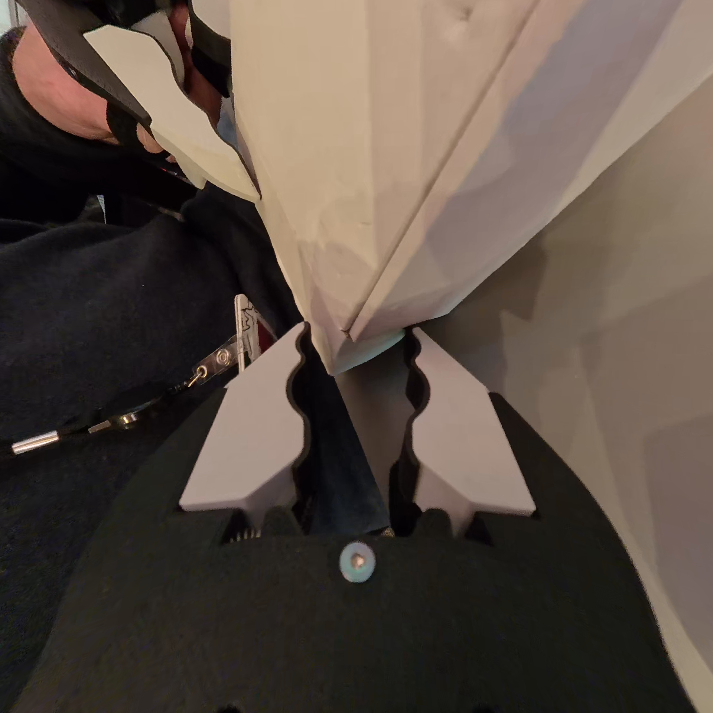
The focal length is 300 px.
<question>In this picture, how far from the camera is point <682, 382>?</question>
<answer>approximately 0.093 m</answer>
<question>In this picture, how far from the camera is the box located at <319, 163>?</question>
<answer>approximately 0.096 m</answer>
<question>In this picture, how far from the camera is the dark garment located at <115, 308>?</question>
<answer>approximately 0.188 m</answer>
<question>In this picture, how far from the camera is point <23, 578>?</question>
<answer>approximately 0.128 m</answer>
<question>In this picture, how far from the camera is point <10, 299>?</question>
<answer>approximately 0.168 m</answer>
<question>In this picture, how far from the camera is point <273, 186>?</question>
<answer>approximately 0.141 m</answer>
